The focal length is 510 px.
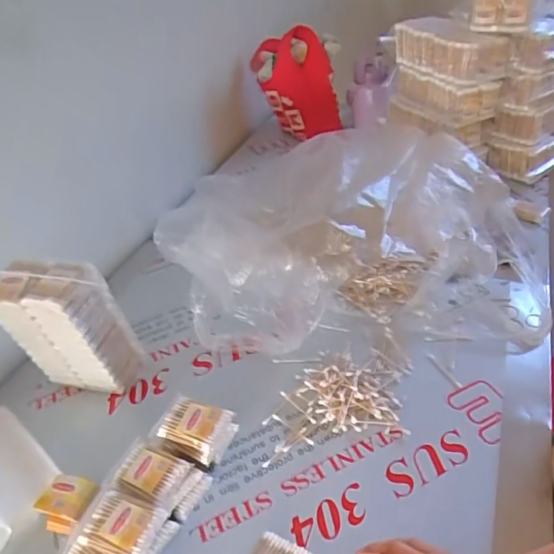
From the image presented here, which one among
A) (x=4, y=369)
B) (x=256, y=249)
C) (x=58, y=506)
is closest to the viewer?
(x=58, y=506)

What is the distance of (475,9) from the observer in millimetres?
882

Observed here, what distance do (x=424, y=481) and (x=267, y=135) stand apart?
39.43 inches

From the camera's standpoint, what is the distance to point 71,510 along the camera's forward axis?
0.603m

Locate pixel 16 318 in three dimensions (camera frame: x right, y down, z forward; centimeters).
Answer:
(-30.4, 5.1, 66.6)

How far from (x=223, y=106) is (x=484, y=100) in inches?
25.66

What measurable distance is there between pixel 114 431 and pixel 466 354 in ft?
1.619

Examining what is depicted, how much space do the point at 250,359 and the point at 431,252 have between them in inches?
13.54

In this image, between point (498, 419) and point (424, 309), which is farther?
point (424, 309)

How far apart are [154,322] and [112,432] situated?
8.67 inches

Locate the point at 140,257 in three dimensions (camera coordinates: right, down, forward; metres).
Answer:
(-0.241, -0.033, 0.993)

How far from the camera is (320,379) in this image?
2.285 ft

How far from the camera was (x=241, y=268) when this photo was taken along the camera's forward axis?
0.670m

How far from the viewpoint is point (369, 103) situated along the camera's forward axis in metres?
1.314

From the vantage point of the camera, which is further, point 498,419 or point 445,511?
point 498,419

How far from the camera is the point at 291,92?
1273mm

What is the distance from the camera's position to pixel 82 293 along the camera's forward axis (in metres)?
0.649

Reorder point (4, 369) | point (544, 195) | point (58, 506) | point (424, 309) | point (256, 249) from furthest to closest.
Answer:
point (544, 195)
point (4, 369)
point (424, 309)
point (256, 249)
point (58, 506)

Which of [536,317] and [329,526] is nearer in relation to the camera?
[329,526]

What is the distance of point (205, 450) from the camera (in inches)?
23.41

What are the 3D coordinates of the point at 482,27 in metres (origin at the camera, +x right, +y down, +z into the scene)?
(0.366, -0.440, 0.885)

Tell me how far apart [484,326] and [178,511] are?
0.494 m

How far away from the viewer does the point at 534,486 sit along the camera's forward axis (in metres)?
0.548
